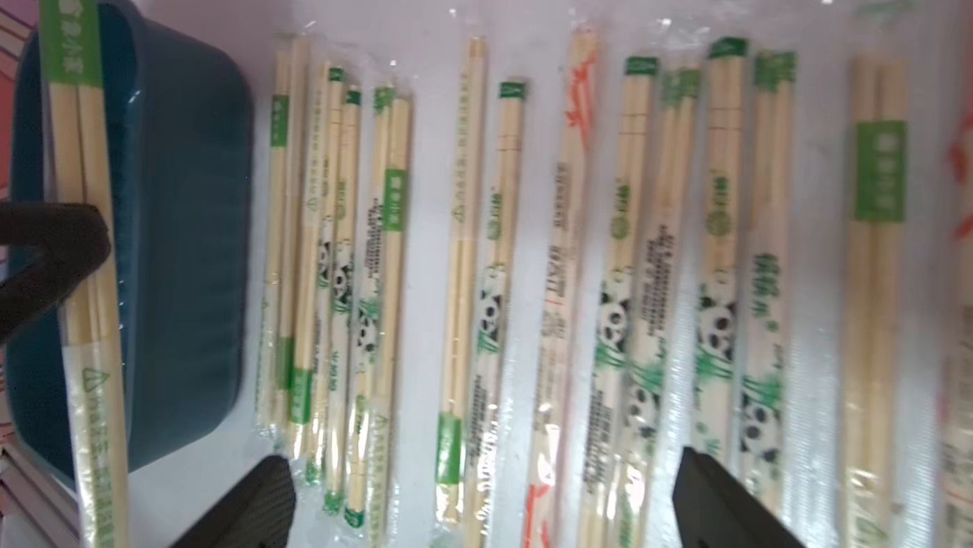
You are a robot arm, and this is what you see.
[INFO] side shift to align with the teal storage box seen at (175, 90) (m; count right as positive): -0.164
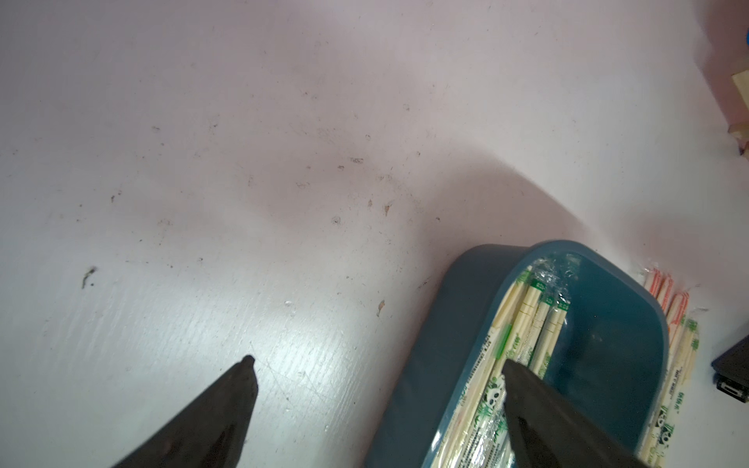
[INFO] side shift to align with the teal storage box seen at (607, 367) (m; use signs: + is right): 0.193
